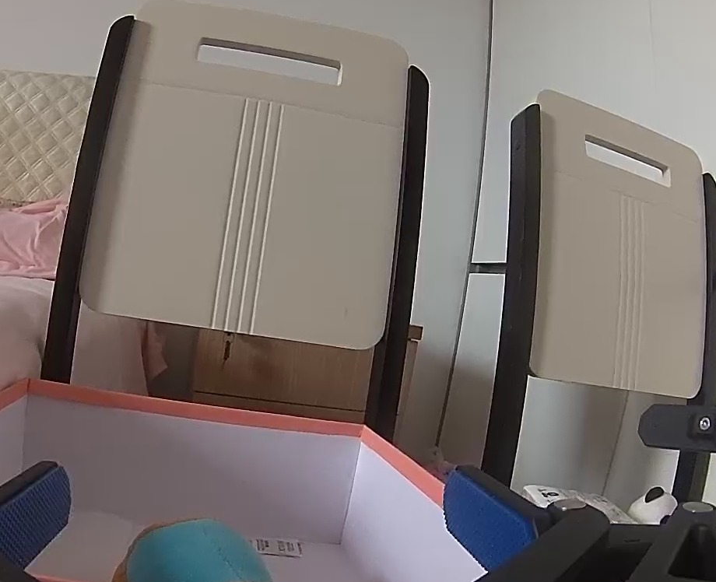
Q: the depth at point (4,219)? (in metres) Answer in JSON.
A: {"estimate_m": 0.897}
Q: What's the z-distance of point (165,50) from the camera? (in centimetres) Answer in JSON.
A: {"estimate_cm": 53.4}
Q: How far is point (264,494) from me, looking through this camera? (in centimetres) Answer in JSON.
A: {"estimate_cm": 47.5}
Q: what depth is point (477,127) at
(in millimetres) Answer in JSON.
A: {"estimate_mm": 1564}
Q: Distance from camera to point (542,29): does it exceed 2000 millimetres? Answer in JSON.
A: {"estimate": false}
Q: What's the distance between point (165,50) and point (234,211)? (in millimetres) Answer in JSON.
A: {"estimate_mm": 186}
